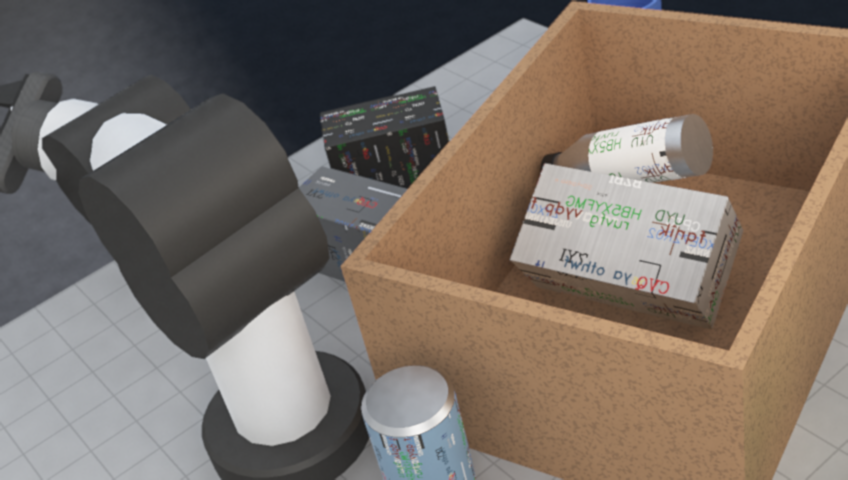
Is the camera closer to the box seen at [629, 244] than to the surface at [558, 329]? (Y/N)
N
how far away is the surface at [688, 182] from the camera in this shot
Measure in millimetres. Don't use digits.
One thousand one hundred eight millimetres
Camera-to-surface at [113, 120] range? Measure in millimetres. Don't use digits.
One thousand seventeen millimetres
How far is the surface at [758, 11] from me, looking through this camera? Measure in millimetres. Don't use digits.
Two thousand eight hundred eighty-nine millimetres
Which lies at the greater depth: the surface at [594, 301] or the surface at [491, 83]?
The surface at [491, 83]
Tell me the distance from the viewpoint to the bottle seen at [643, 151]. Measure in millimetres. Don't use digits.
Nine hundred fifty-nine millimetres
